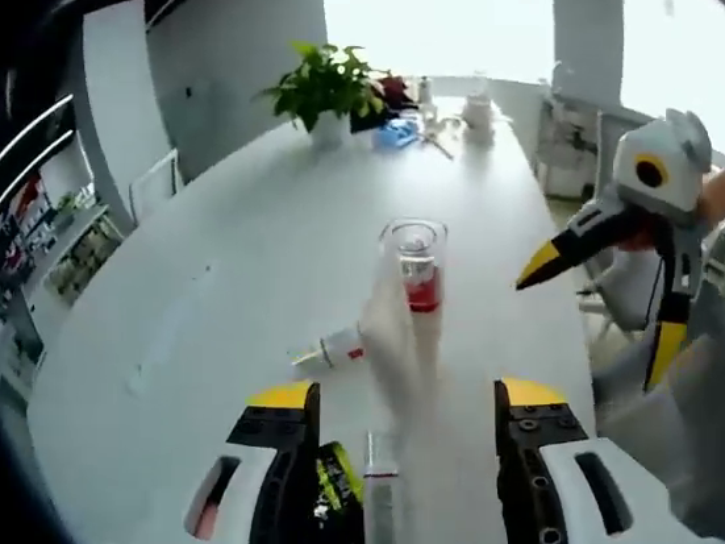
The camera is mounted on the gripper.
Of point (475, 185) and point (405, 144), the one with the larger depth is point (405, 144).
Of point (341, 481) and point (208, 120), the one with the larger depth is point (208, 120).
Point (186, 221) has a depth from the camera of 64.6 centimeters.
The real-world distance between point (408, 148) and point (190, 397) is approximately 77.2 centimeters.
The range from the camera to point (408, 148) is 73.8 centimeters.
